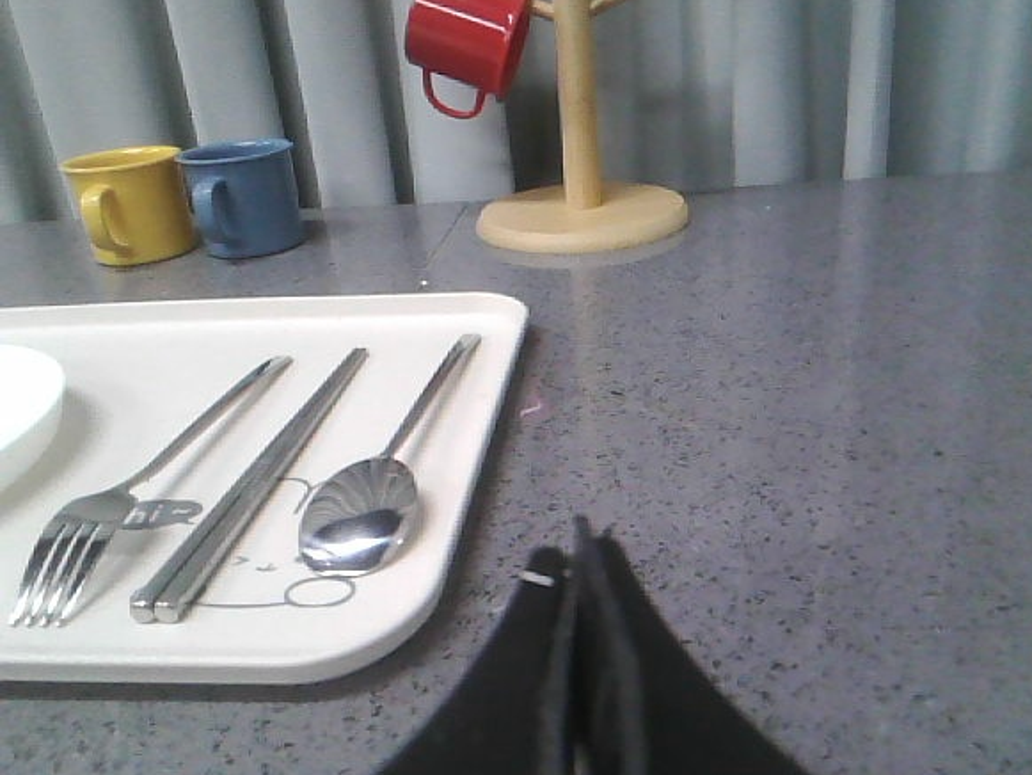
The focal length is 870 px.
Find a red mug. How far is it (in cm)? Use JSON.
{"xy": [466, 31], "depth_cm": 54.6}
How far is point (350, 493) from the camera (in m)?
0.288
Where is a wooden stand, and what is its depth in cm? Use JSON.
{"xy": [581, 205], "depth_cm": 60.9}
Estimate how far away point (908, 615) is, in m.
0.235
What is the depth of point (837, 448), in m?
0.315
